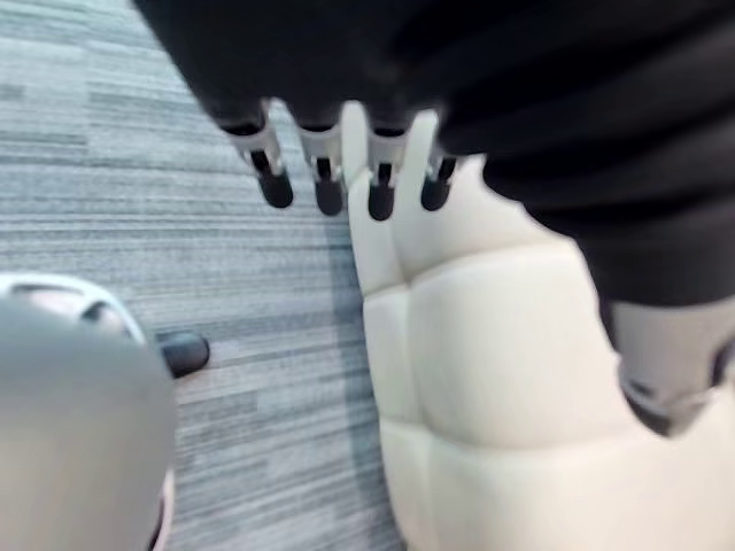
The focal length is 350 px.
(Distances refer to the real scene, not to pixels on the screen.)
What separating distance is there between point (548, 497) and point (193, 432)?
18.07 inches

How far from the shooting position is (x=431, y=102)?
72 millimetres

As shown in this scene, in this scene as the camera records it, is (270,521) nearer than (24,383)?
No

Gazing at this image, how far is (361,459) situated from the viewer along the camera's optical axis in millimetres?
590

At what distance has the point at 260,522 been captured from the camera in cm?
51.8

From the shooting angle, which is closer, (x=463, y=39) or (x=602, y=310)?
(x=463, y=39)

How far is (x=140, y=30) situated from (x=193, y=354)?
1.688 ft

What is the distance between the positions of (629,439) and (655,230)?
304 millimetres

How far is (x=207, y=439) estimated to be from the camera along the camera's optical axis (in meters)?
0.507

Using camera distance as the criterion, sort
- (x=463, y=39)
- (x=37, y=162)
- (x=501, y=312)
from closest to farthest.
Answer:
(x=463, y=39)
(x=501, y=312)
(x=37, y=162)

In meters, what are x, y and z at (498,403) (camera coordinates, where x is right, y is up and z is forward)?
(0.107, -0.101, 0.300)

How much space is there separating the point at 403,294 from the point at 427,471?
0.653ft

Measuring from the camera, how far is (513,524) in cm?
28.9

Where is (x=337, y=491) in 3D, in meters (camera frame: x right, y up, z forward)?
(-0.062, -0.333, 0.567)

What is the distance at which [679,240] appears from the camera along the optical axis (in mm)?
89

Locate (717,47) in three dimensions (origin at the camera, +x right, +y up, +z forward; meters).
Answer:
(0.053, 0.037, 0.052)

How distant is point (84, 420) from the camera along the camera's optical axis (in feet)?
0.586

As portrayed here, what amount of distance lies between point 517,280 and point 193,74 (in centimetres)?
28.8

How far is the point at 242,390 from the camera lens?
1.752ft

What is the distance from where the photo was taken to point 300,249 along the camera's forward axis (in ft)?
1.967

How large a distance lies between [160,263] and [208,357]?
156 mm

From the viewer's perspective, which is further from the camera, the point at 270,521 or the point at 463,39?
the point at 270,521

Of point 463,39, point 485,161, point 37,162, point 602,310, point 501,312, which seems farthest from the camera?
point 37,162
